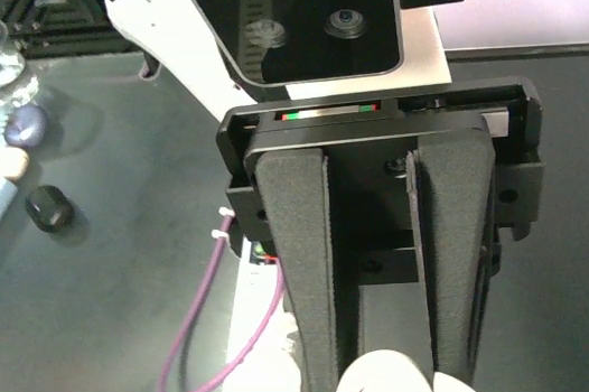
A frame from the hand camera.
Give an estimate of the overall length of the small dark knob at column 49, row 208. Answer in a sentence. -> From one end to the other, the small dark knob at column 49, row 208 is roughly 5.8 centimetres.
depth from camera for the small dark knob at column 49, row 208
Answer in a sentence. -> The camera sees the small dark knob at column 49, row 208 at a depth of 53.6 centimetres.
